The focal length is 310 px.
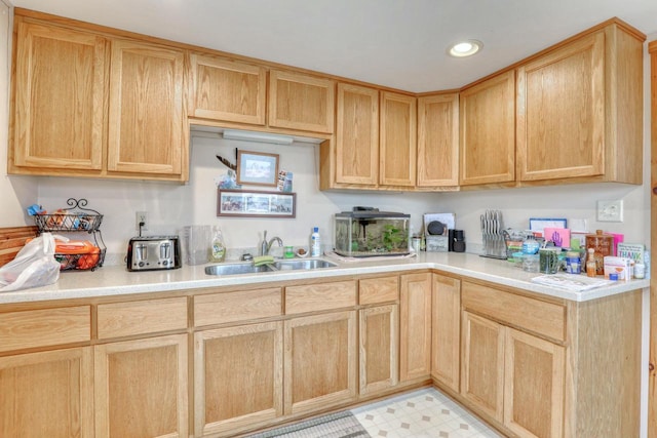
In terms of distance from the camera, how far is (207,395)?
1587mm

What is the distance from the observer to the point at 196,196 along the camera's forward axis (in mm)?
2129

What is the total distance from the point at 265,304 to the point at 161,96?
51.0 inches

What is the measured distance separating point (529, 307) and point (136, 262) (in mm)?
2079

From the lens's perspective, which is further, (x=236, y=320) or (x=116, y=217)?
(x=116, y=217)

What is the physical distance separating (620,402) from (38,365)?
2.69 m

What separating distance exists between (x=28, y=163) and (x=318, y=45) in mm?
1608

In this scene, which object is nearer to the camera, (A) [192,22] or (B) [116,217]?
(A) [192,22]

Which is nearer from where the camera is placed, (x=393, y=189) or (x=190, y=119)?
(x=190, y=119)

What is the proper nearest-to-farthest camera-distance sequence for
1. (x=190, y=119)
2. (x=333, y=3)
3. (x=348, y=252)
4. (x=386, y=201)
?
(x=333, y=3) → (x=190, y=119) → (x=348, y=252) → (x=386, y=201)

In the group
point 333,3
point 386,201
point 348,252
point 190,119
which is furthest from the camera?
point 386,201

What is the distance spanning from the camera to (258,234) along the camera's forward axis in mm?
2301

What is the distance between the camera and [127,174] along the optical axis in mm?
1706

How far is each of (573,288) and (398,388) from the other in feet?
4.02

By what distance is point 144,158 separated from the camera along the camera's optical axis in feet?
5.68

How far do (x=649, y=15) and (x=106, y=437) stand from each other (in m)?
3.19

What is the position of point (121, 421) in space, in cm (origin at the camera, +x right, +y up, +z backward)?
(-95, -93, -144)

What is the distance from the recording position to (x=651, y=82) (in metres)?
1.61

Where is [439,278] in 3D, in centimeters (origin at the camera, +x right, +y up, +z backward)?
(74, -40, -207)

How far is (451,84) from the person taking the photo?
7.58 feet

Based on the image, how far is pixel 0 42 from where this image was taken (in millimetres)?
1427

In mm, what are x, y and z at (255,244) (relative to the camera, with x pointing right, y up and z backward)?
(-539, -188, -2287)

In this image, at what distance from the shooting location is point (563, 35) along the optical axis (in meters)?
1.64
